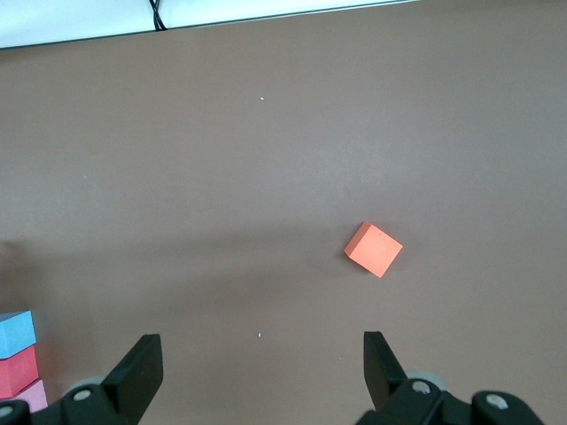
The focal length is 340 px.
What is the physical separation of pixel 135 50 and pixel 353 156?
1.362ft

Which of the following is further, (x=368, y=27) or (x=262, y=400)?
(x=262, y=400)

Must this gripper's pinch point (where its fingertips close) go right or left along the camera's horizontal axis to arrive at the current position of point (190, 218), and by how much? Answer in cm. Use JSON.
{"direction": "left", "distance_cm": 15.4}

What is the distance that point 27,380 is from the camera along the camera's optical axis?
0.596m

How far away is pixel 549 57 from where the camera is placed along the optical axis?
1.820 ft

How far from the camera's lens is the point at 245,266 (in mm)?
593

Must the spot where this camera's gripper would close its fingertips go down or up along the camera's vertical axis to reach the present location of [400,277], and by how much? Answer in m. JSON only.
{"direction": "down", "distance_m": 0.049}

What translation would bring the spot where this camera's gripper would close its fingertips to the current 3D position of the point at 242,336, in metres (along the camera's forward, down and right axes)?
(0.436, 0.154, -0.065)

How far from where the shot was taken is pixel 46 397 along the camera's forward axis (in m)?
0.620

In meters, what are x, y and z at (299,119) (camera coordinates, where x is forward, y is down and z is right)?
(0.577, -0.160, 0.024)

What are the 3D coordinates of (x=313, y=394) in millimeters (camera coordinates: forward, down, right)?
(599, 318, 49)

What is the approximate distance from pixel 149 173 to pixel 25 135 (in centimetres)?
23.2

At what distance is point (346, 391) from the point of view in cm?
59.7

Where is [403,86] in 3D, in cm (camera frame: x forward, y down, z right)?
(56.7, -21.2, 19.6)

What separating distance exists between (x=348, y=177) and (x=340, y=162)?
1.13 inches

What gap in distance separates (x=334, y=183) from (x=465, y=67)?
0.288 m

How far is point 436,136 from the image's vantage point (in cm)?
56.9

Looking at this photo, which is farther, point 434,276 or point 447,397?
point 434,276

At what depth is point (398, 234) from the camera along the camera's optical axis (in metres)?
0.580

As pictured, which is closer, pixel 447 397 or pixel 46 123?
pixel 447 397

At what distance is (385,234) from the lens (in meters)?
0.581

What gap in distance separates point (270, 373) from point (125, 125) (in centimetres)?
50.1

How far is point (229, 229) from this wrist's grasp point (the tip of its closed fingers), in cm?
43.7

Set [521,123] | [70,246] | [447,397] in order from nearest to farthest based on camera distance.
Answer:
[447,397], [521,123], [70,246]

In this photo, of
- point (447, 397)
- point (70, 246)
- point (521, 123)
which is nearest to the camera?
point (447, 397)

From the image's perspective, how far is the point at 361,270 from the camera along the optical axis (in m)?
0.585

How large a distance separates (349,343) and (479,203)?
1.068 feet
